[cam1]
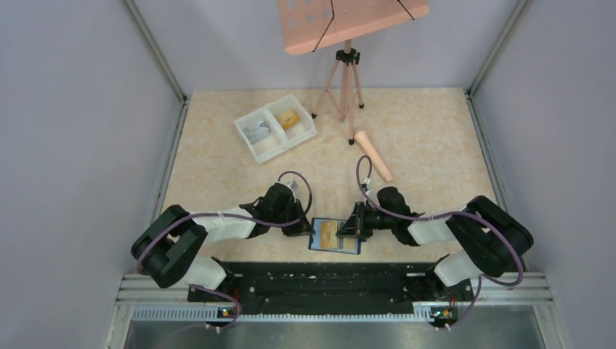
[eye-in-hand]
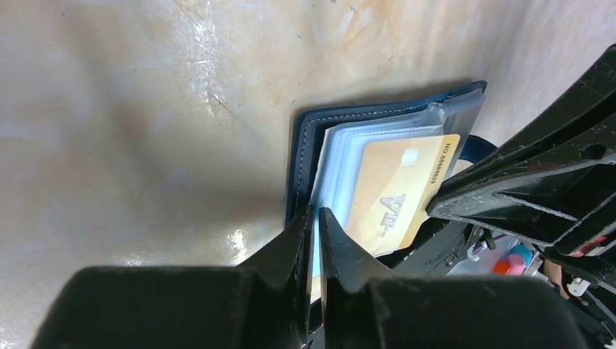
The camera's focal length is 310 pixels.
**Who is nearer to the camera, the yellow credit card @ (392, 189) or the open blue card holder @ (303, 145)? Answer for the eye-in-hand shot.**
the open blue card holder

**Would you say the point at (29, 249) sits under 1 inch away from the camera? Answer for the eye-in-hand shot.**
no

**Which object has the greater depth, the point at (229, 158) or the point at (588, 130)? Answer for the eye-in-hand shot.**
the point at (588, 130)

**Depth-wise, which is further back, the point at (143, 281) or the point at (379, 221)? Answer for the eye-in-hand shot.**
the point at (379, 221)

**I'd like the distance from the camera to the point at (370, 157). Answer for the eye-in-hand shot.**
about 5 inches

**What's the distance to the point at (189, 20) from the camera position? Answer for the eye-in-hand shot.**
about 3 inches

